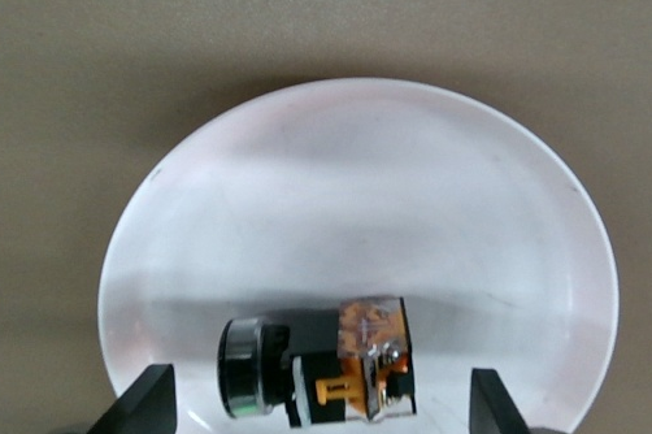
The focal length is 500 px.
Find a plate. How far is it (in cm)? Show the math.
Pixel: (329, 191)
Endpoints: (100, 292), (617, 292)
Span in pixels = 617 - 100 = 517 px
True span ≈ 17.8 cm
Depth = focal length * true span / span in pixels = 500 * 17.8 / 517 = 17.2 cm
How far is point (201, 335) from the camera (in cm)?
19.3
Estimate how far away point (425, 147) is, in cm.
17.4
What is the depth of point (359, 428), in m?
0.21
